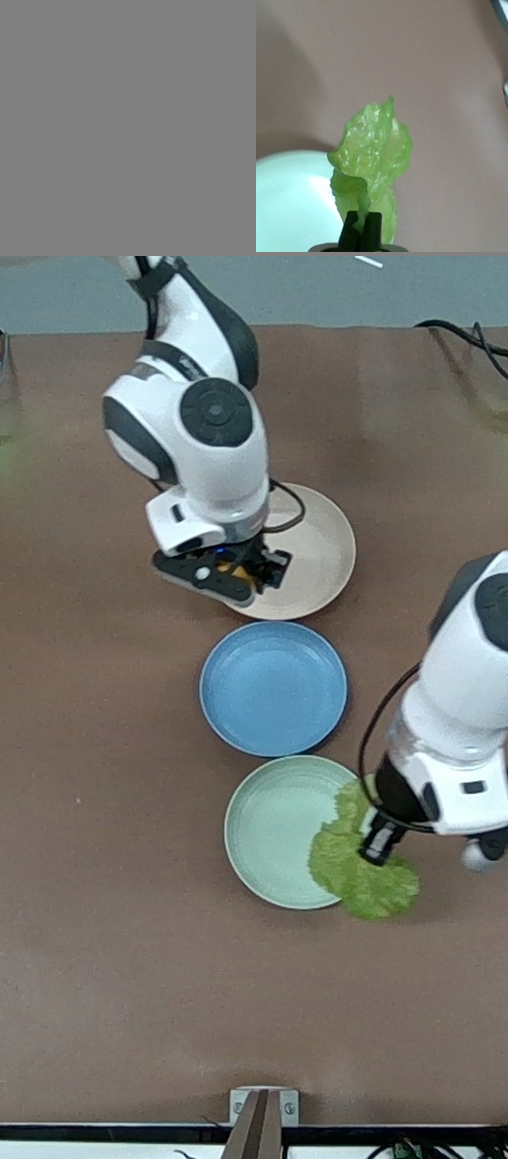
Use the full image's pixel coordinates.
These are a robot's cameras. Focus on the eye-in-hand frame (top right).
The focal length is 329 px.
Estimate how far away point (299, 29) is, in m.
0.322
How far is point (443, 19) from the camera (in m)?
0.380
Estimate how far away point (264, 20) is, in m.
0.309
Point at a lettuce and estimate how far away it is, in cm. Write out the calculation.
Position in the image: (371, 158)
Opposite edges: (328, 158), (403, 173)
Span in pixels = √((403 - 328)² + (173 - 158)²) = 76 px
Physical span ≈ 4.1 cm
Distance from the camera = focal length · physical span / span in pixels = 329 · 4.1 / 76 = 17.7 cm
